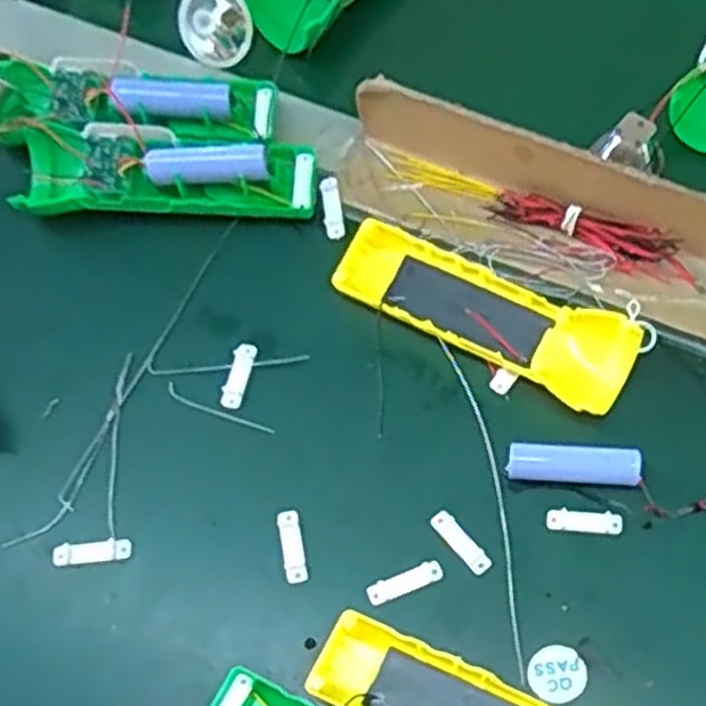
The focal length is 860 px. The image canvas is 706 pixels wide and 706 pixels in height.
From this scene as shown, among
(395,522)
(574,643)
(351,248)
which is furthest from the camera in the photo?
(351,248)

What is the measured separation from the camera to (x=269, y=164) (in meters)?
0.52

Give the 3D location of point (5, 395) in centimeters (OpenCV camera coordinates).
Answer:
(-18.7, 2.9, 50.6)

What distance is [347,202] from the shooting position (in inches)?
21.02

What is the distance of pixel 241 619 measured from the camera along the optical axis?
419 millimetres

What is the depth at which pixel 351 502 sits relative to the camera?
0.44 metres

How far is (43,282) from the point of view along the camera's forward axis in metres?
0.54

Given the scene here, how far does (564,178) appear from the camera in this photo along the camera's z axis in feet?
1.62

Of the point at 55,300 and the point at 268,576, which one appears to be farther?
the point at 55,300

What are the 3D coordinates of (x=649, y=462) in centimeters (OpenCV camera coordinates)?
(15.2, 5.6, 42.5)

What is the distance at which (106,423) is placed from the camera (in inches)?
18.88

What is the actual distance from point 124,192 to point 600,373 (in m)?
0.28

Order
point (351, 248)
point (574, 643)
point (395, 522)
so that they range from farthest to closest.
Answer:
point (351, 248) → point (395, 522) → point (574, 643)

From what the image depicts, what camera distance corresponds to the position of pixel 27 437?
1.592ft

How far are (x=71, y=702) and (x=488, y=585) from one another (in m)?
0.21

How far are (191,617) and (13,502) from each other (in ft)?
0.37

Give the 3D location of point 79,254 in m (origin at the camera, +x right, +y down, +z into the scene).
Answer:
(-0.153, -0.049, 0.544)

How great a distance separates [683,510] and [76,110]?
0.41 metres

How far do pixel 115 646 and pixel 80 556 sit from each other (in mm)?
49

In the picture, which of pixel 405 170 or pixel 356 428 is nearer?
pixel 356 428

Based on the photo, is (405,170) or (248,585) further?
(405,170)

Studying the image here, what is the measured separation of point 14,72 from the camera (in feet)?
1.92

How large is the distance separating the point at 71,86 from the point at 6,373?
0.17 metres
